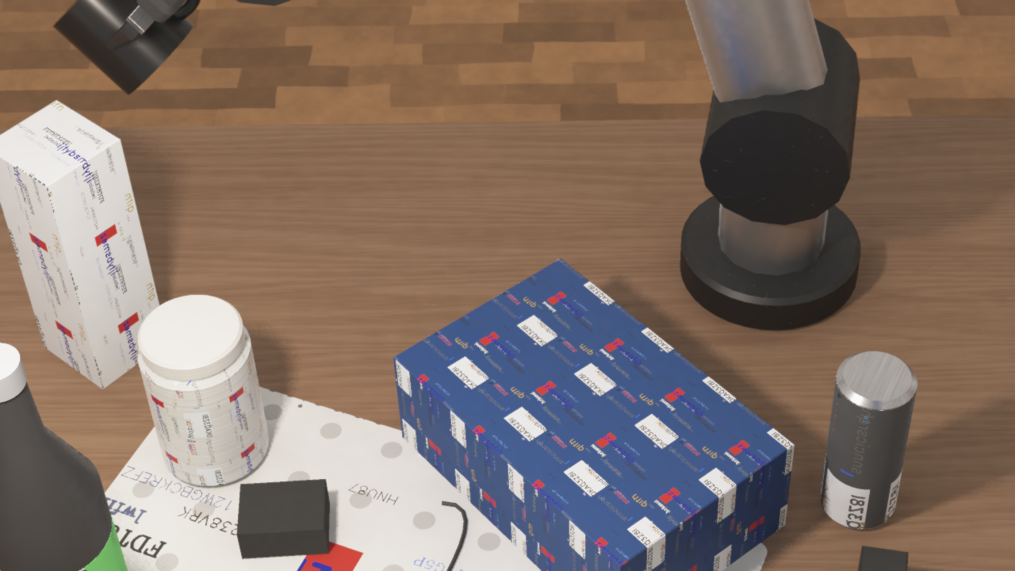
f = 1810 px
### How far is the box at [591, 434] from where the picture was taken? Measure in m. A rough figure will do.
1.2 m

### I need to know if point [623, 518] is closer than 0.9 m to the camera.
no

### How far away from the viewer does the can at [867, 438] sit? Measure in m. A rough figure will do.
1.2 m

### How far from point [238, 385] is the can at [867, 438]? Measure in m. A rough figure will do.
0.4 m

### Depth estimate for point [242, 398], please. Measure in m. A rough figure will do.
1.3 m

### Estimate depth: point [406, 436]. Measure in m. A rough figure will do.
1.3 m

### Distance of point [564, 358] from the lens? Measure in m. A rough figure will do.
1.3 m

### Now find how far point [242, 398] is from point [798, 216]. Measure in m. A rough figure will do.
0.4 m

